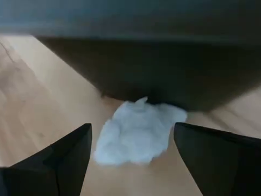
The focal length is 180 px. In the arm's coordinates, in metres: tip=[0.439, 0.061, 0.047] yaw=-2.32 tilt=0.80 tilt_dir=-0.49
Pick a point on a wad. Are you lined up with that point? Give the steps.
Wad: pixel (138, 135)
Spot straight below the gripper: (139, 137)
Offset right in the image: about 0.000 m
Offset up in the image: about 0.001 m
Image right, in the arm's axes = (cos(yaw), sin(yaw)) = (cos(-2.32), sin(-2.32)) = (-0.681, -0.732)
Image up, in the arm's axes = (-sin(yaw), cos(yaw)) = (0.732, -0.681)
Move = offset right * image right + offset up * image up = 0.000 * (-0.681, -0.732) + 0.001 * (0.732, -0.681) = (0.001, -0.001) m
New position = tip + move = (0.439, 0.061) + (0.001, -0.001) = (0.440, 0.060) m
Length of the move = sqrt(0.001^2 + (-0.001)^2) = 0.001 m
Lined up (within 0.02 m)? 0.001 < 0.02, so yes
